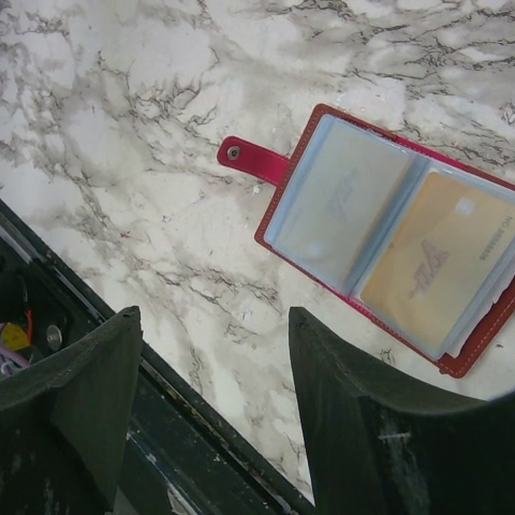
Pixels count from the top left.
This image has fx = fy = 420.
**Question:** Where does the tan credit card @ <456, 230> sit laterally compared with the fingertips?
A: 5 in to the right
B: 5 in to the left
**Answer:** A

**Question:** For alignment with the card holder @ <432, 246>, what lateral step should the arm take?
A: 5 in to the left
B: 5 in to the right
**Answer:** B

**Question:** Measured only along the gripper's pointing direction, how far away from the fingertips is the tan credit card @ <456, 230>?
A: 4 in
B: 8 in
C: 3 in
D: 6 in
**Answer:** C

